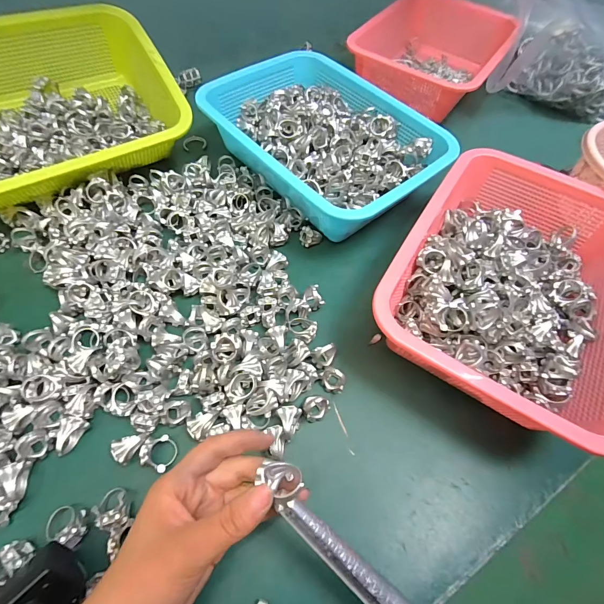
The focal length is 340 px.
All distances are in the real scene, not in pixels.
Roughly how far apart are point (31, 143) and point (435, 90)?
50.2 centimetres

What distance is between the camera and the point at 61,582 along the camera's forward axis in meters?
0.183

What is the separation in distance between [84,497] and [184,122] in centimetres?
37.0

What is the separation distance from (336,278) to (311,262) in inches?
1.25

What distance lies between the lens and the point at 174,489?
0.610 ft

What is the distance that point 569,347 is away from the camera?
293 millimetres

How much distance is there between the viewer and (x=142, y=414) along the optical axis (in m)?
0.258

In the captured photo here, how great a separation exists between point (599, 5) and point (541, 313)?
1.975 ft

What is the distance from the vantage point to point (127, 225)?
353 millimetres

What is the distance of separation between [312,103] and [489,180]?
0.748ft

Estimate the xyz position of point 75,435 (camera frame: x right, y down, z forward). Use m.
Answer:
(-0.178, 0.105, 0.262)

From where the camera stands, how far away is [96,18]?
384mm

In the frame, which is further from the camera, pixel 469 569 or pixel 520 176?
pixel 520 176

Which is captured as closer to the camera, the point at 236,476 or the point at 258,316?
the point at 236,476

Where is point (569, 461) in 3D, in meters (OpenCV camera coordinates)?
(0.212, 0.127, 0.275)

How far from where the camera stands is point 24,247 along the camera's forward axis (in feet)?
1.118

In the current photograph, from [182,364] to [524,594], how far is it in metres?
1.073

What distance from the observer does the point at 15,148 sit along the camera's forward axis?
0.361 metres

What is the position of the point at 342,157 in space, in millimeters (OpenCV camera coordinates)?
(45, -160, 375)

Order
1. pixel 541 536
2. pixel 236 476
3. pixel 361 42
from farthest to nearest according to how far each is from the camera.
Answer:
pixel 541 536 → pixel 361 42 → pixel 236 476

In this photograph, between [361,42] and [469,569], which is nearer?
[469,569]

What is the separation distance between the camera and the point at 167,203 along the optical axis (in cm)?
37.8

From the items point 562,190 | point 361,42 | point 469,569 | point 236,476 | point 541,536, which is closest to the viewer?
point 236,476
